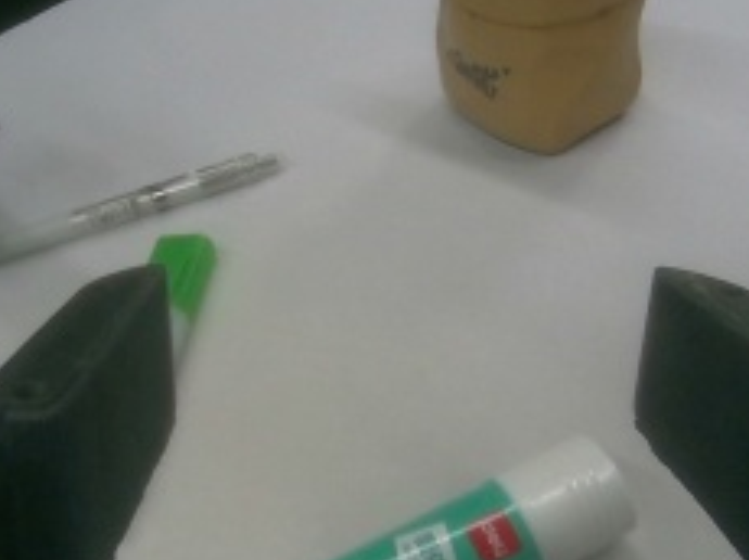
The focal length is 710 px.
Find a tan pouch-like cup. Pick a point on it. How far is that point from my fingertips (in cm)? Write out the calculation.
Where the fingertips would meet: at (396, 315), depth ≈ 11.2 cm
Tan pouch-like cup: at (542, 8), depth ≈ 24.2 cm
Ahead = object depth - fingertip depth = 24.2 - 11.2 = 13.0 cm
Right of the fingertips ≈ 6.1 cm
Down from the fingertips ≈ -9.6 cm
Distance = √(ahead² + right² + down²) = √(13.0² + 6.1² + (-9.6)²) = 17.3 cm
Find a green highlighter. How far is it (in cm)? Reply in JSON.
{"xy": [187, 252], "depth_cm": 27.0}
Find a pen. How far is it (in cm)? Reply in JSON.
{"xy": [197, 187], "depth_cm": 31.2}
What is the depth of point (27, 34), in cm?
48.3
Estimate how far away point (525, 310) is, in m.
0.235
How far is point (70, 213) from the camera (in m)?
0.313
